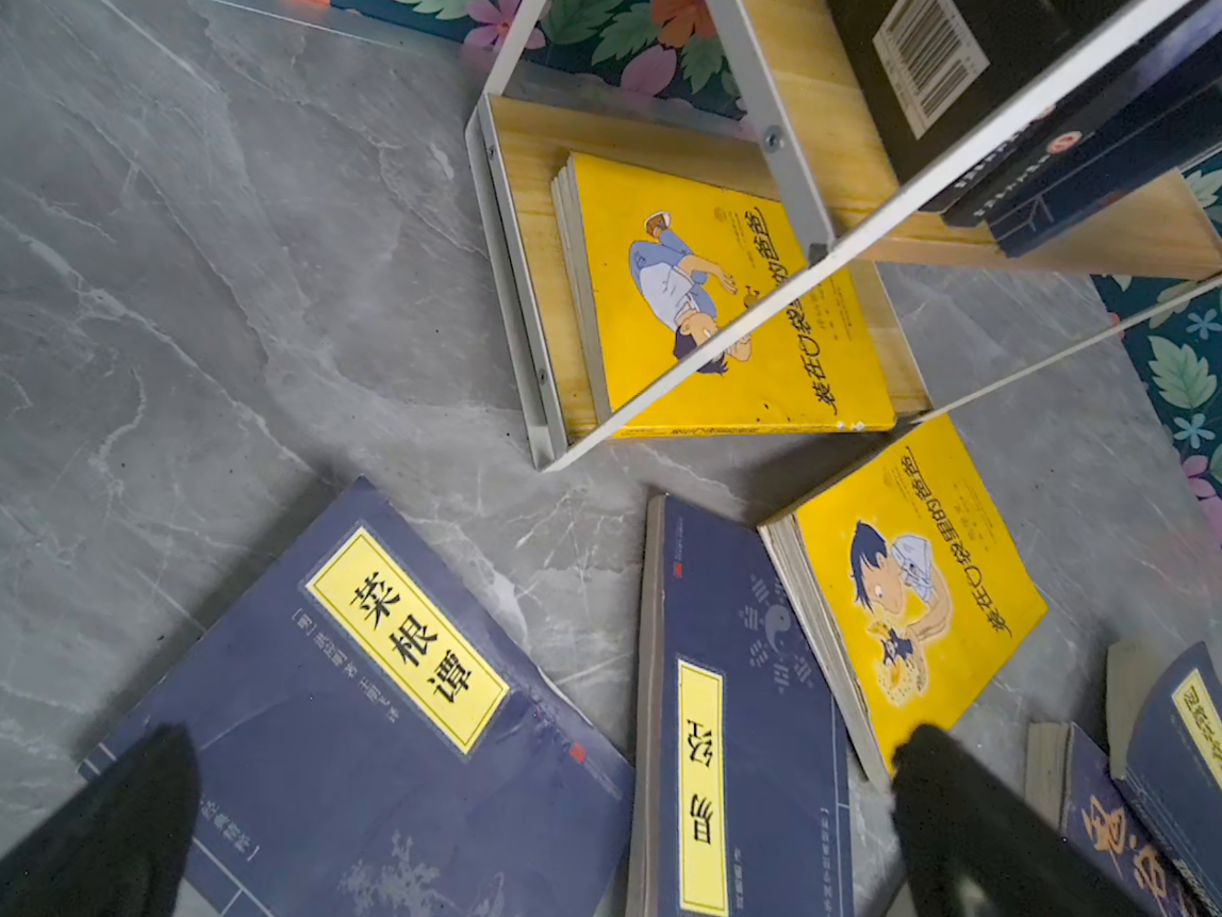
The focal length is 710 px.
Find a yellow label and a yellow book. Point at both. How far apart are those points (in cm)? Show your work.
Yellow label: at (361, 585), depth ≈ 28.8 cm
Yellow book: at (914, 599), depth ≈ 42.8 cm
Gap across the image ≈ 29.9 cm
Depth gap = 42.8 - 28.8 = 14.0 cm
Distance = sqrt(gap across the image^2 + depth gap^2) = sqrt(29.9^2 + 14.0^2) = 33.0 cm
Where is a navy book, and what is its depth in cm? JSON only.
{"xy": [411, 829], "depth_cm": 27.0}
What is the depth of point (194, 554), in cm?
28.3
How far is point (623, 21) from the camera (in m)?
0.51
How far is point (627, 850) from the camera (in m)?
0.31
